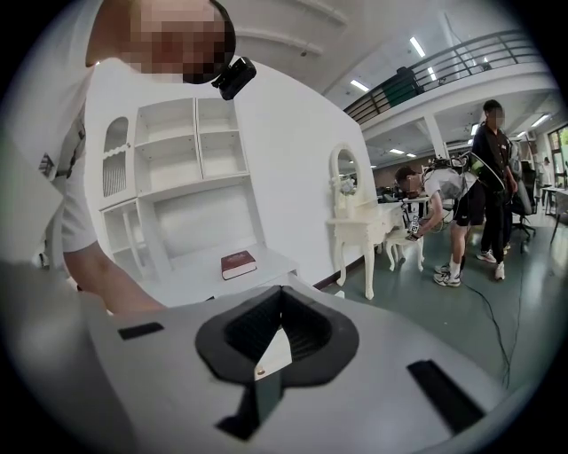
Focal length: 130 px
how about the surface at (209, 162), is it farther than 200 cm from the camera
nope
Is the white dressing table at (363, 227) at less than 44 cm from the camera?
nope
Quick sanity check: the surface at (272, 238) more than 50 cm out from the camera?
yep
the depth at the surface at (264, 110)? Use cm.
The depth is 104.8 cm.
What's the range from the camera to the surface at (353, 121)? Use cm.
The camera is 162.7 cm from the surface at (353, 121).
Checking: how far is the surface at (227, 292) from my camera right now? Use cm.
It's 45.4 cm away.
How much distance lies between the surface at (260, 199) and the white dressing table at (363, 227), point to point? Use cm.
About 88.3 cm, straight-line.
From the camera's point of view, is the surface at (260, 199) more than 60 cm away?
yep
